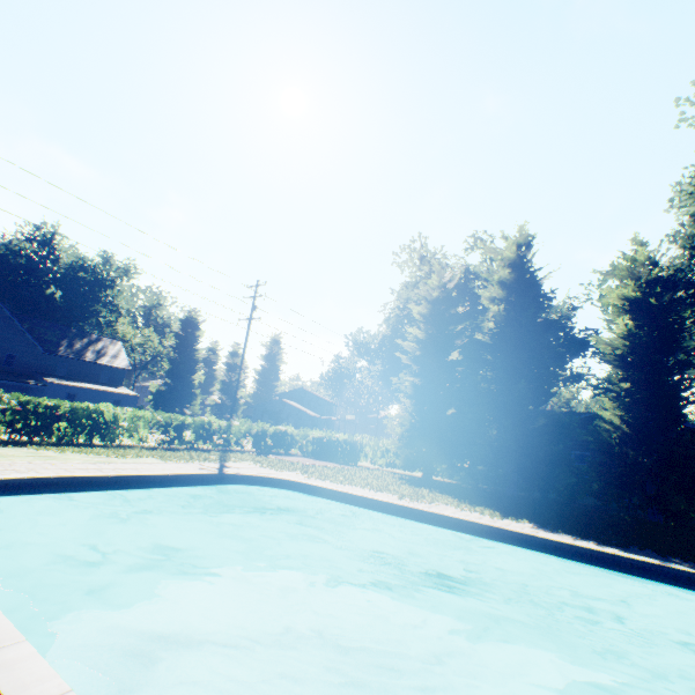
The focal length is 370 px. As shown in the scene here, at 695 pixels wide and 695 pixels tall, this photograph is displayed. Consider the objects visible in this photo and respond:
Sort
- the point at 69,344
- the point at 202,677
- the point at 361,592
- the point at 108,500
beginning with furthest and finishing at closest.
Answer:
1. the point at 69,344
2. the point at 361,592
3. the point at 108,500
4. the point at 202,677

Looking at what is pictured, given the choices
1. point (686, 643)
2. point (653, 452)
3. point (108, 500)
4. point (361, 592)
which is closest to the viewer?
point (686, 643)

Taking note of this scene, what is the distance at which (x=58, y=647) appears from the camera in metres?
7.56

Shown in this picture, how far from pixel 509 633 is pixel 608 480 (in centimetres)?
885

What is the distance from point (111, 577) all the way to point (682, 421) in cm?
2030

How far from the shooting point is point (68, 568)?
31.2ft

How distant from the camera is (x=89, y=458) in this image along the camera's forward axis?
42.8ft

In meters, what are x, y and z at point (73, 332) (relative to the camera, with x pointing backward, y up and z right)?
(-51.30, 2.01, -37.49)

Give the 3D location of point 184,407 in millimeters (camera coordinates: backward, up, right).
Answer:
(-49115, -7974, -21412)

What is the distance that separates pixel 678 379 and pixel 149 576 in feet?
70.7

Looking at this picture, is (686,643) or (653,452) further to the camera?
(653,452)

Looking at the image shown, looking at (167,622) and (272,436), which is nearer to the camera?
(167,622)

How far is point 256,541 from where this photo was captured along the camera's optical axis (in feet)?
44.2

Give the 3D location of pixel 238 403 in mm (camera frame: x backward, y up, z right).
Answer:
(-67912, -10207, -19752)

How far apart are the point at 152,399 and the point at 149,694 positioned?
44.9 meters

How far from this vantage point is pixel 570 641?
8.53m

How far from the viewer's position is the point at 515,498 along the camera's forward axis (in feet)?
54.1

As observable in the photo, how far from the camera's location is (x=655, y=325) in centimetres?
1560

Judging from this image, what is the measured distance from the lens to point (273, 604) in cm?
1021

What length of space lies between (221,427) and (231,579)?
38.3 ft

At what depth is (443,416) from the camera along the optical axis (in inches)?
819

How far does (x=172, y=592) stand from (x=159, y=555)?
1.38m

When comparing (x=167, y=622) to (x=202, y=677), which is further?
(x=167, y=622)
